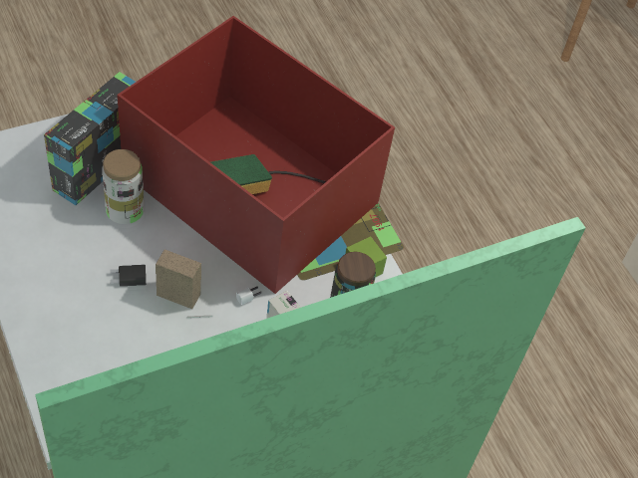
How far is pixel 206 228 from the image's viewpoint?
206.5 cm

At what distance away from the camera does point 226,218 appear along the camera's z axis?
1.989 m

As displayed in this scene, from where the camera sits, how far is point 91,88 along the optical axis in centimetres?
328.6

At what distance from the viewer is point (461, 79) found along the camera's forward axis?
3454mm

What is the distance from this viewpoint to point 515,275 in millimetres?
1505

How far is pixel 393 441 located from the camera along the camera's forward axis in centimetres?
180.0

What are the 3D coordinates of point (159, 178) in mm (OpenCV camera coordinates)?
(-297, -112, 2077)

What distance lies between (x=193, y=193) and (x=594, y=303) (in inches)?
55.04

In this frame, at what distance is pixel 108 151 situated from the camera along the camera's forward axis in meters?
2.108

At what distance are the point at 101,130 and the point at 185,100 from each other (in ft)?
0.682

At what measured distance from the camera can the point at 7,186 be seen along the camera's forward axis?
2.124 meters

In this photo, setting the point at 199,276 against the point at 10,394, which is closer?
the point at 199,276

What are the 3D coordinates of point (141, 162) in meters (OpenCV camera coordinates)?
(-0.332, -0.142, 2.088)

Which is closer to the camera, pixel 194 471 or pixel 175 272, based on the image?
pixel 194 471

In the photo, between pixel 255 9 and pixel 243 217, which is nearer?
pixel 243 217

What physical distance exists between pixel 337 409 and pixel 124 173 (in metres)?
0.645

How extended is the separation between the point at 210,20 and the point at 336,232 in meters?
1.604

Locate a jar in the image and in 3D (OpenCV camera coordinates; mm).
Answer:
[123,186], at (-351, -94, 2001)

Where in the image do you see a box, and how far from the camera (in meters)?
[178, 279], 1.940 meters
